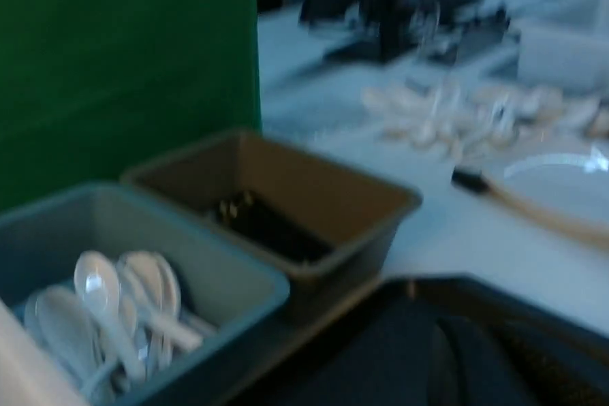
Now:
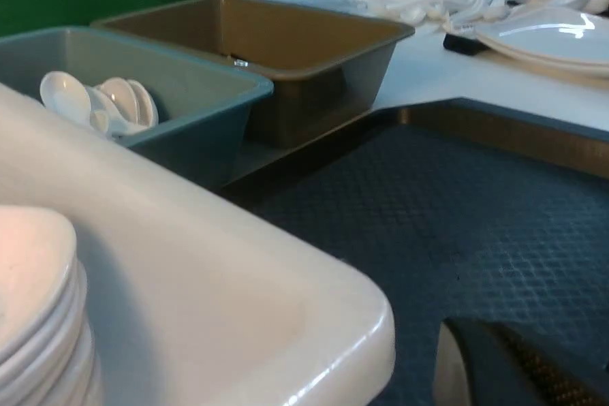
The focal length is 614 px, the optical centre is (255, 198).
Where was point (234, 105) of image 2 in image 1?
[253, 321]
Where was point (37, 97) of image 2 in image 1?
[68, 252]
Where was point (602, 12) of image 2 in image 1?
[608, 132]
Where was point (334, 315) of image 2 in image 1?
out of view
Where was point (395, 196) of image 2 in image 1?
[401, 394]
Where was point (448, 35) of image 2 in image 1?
[456, 171]
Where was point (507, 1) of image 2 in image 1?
[515, 120]
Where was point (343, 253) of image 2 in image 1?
out of view
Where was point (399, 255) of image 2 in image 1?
out of view
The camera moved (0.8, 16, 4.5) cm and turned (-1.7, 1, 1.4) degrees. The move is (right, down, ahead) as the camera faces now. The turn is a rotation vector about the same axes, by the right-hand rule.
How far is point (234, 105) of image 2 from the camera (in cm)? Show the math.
Same point in image 1: (253, 321)
Lens distortion: small
With the camera's turn undone = (253, 321) rotated by (1.7, -1, -1.4) degrees = (245, 302)
Parallax in y = 302 - 105 = 197 px
Pixels from centre = 302 - 198 = 104 px
Depth = (focal length * move down - pixels from centre * move ahead) / parallax = (614 * 16 - 104 * 4.5) / 197 = (9824 - 468) / 197 = 9356 / 197 = 47.5 cm
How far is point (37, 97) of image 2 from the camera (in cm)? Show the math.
Same point in image 1: (68, 252)
Lens distortion: small
With the camera's turn undone = (68, 252) rotated by (1.7, -1, -1.4) degrees = (58, 239)
Parallax in y = 239 - 97 = 142 px
Pixels from centre = 239 - 198 = 41 px
Depth = (focal length * move down - pixels from centre * move ahead) / parallax = (614 * 16 - 41 * 4.5) / 142 = (9824 - 184.5) / 142 = 9639.5 / 142 = 67.9 cm
